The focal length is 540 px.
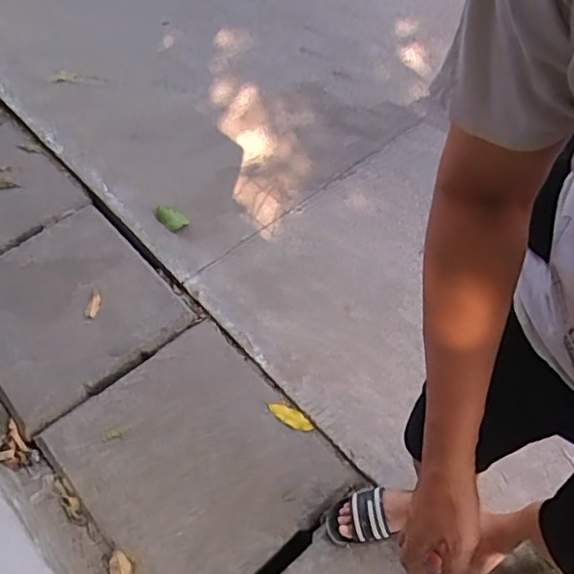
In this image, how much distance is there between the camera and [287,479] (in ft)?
4.093

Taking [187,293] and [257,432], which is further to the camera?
[187,293]

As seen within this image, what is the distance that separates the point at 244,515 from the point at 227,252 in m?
0.744

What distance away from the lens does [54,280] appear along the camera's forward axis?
5.189 ft

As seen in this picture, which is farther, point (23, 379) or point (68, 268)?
point (68, 268)

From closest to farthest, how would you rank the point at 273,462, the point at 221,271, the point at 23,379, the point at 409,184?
the point at 273,462 < the point at 23,379 < the point at 221,271 < the point at 409,184

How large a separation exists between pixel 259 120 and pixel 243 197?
390mm

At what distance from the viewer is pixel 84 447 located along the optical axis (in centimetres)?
129.5

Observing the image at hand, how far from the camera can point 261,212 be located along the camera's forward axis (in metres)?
1.706

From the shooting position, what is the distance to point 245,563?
1159 mm

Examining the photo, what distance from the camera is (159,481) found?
1.246 m

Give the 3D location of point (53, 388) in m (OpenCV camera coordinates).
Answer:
(-0.597, 0.260, 1.388)

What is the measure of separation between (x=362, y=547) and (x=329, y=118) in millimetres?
1386

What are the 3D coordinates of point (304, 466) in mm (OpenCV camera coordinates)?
(41, 416, 1261)

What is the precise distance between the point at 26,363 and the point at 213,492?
0.621 meters

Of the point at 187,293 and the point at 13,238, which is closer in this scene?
the point at 187,293

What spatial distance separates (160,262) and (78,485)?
0.660 m

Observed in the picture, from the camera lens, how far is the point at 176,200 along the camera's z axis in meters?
1.715

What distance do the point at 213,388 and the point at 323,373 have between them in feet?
0.932

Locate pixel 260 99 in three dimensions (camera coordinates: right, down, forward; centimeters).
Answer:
(-9.6, -69.3, 201.0)

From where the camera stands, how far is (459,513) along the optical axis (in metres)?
0.471

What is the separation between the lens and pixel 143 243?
5.465 ft

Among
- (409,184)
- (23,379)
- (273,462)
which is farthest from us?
(409,184)
